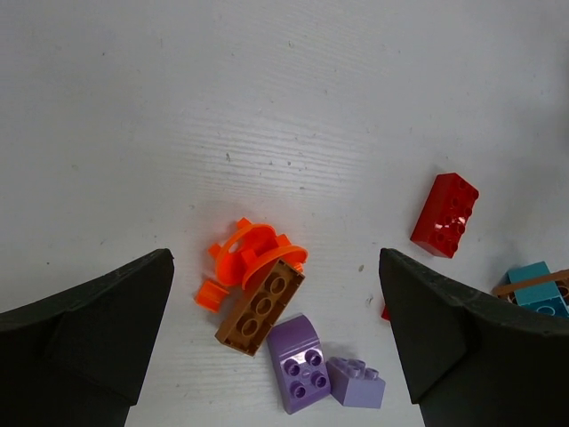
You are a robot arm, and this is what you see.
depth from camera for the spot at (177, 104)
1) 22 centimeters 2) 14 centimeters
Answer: 1
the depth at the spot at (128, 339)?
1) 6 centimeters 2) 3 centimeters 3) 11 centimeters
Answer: 3
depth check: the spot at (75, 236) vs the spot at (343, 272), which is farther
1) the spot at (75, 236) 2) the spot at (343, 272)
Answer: 2
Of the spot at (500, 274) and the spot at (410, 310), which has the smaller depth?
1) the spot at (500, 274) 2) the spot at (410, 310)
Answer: 2
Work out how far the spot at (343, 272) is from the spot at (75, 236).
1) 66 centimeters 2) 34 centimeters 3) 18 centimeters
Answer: 3
